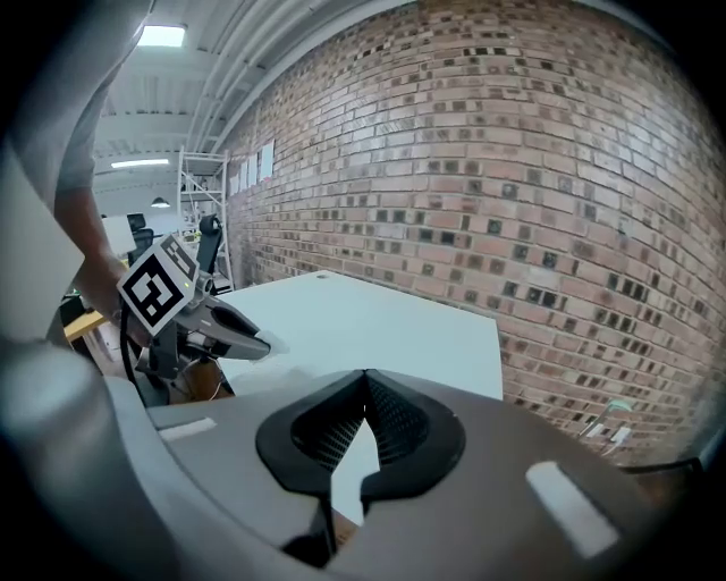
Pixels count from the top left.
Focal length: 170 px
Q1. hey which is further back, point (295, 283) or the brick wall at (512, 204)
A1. Point (295, 283)

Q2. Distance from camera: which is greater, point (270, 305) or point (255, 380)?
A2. Point (270, 305)

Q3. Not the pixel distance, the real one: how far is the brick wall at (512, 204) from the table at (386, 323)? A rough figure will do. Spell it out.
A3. Five hundred twenty-three millimetres

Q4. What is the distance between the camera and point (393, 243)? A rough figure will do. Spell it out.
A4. Six hundred fifty-six millimetres

